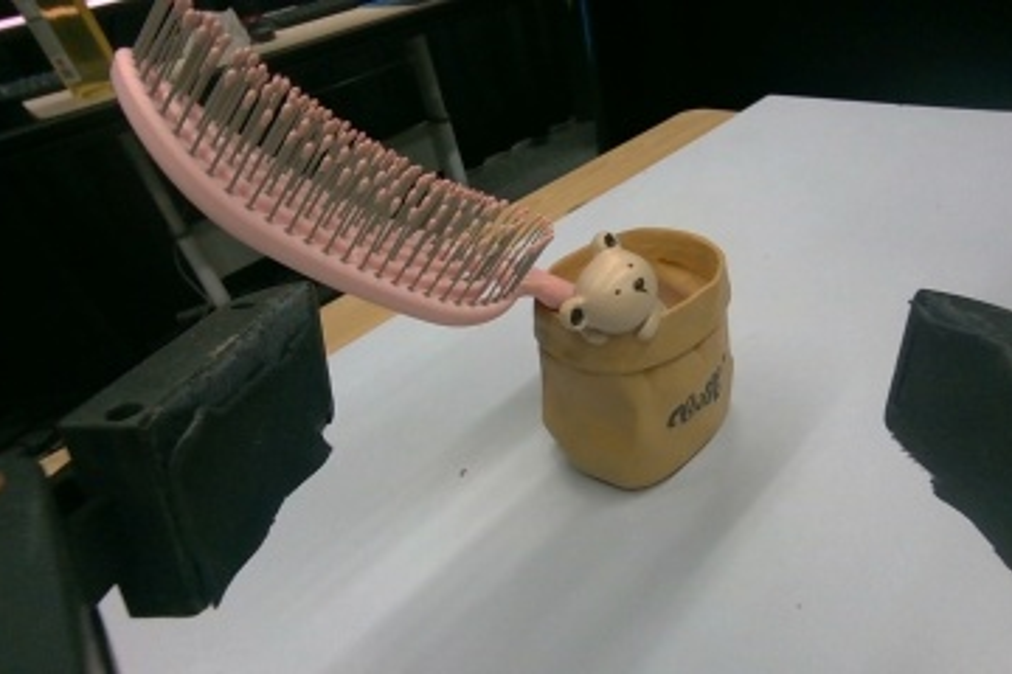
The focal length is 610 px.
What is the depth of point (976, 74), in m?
0.81
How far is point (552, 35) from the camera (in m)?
2.33
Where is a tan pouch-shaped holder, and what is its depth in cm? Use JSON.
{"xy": [636, 391], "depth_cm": 21.9}
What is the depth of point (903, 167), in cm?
43.6
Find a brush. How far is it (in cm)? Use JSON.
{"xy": [383, 231], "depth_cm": 16.1}
